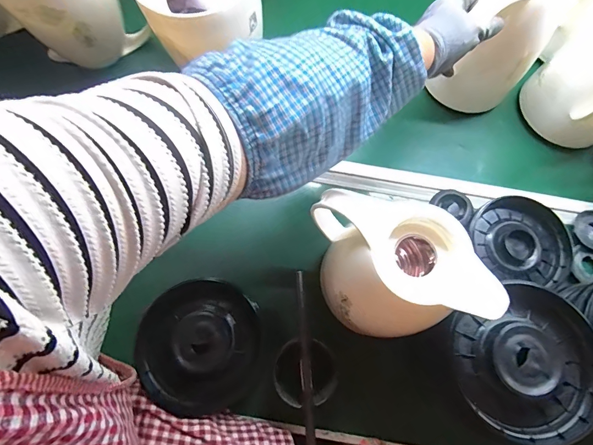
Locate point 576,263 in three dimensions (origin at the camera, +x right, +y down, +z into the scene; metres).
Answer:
(0.393, 0.058, 0.484)

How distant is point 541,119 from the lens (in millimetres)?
538

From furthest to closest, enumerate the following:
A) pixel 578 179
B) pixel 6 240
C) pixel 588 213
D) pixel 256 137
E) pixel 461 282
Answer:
pixel 578 179 > pixel 588 213 > pixel 461 282 > pixel 256 137 > pixel 6 240

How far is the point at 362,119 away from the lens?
32.1 centimetres

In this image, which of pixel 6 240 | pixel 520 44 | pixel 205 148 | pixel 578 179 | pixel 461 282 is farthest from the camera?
pixel 578 179

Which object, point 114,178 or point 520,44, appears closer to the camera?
point 114,178

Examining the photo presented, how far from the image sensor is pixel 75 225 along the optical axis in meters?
0.163

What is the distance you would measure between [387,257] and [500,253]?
283mm

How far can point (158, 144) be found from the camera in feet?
0.662

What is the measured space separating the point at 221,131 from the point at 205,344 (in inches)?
10.61

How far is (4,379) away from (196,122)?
155 millimetres

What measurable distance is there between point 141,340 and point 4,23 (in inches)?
21.48

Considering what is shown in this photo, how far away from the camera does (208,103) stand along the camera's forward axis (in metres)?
0.230

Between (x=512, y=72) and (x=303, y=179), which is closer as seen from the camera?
(x=303, y=179)

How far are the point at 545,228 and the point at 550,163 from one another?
13.6cm

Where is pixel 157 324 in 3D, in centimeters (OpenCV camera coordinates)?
(-15.9, 11.7, 41.7)

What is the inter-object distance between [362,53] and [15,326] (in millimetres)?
296

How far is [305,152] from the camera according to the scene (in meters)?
0.289

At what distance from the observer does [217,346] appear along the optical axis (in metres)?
0.407

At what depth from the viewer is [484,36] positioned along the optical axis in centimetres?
39.2

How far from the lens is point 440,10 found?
0.374 meters

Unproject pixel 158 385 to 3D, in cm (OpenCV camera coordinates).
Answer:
(-15.3, 18.2, 40.7)

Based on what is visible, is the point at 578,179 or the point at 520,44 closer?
the point at 520,44
